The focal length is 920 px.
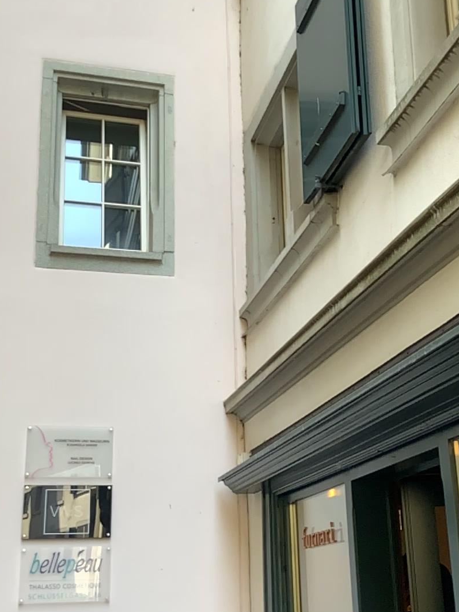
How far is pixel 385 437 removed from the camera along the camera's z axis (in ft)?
11.6

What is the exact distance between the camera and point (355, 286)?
3673 millimetres

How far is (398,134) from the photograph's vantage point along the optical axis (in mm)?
3602

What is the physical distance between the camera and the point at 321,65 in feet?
14.1

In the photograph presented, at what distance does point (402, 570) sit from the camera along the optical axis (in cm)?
408

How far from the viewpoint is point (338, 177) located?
4.14 metres

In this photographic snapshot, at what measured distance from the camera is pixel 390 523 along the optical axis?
163 inches
